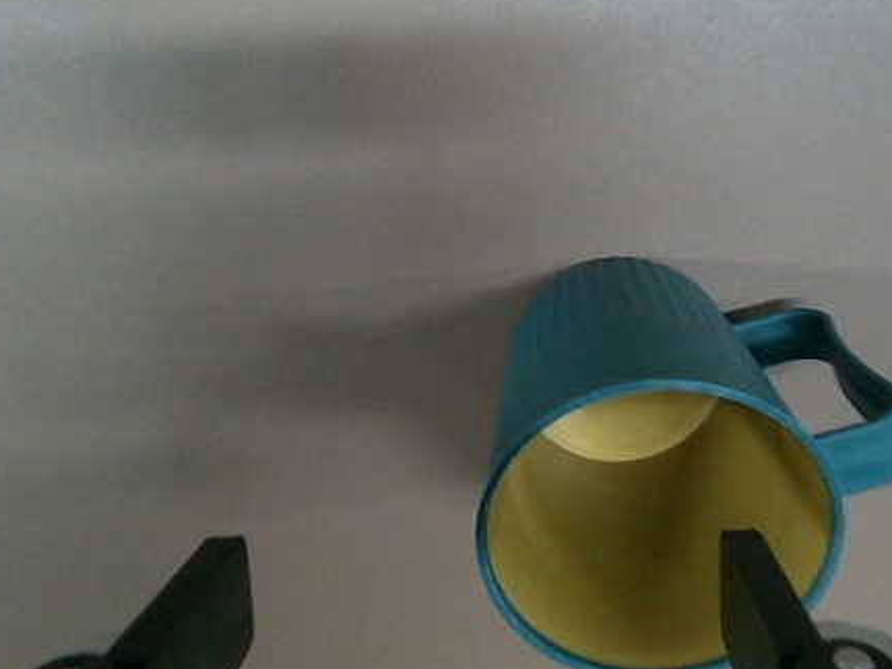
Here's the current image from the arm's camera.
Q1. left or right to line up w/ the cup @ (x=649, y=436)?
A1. Right.

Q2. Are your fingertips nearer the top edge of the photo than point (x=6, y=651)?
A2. Yes.

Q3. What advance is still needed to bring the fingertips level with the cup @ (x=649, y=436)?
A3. About 10 centimeters.

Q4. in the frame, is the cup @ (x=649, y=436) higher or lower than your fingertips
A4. Higher.

